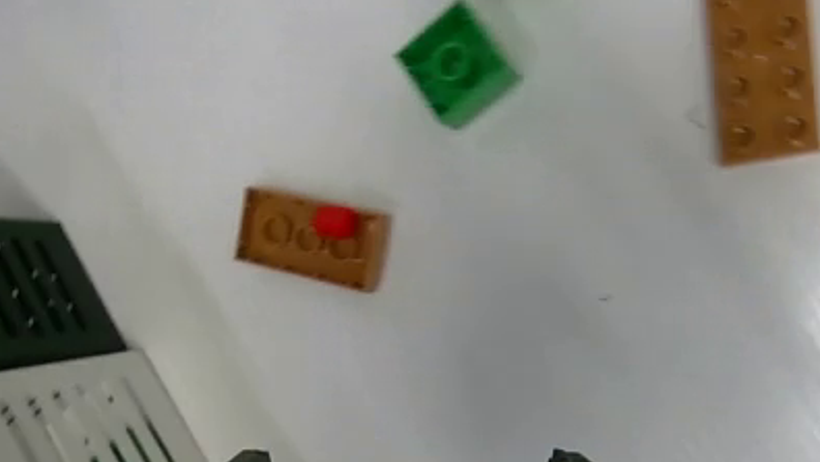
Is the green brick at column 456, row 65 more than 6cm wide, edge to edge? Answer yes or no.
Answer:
No
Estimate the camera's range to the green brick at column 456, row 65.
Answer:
The distance between the lens and the green brick at column 456, row 65 is 29.5cm.
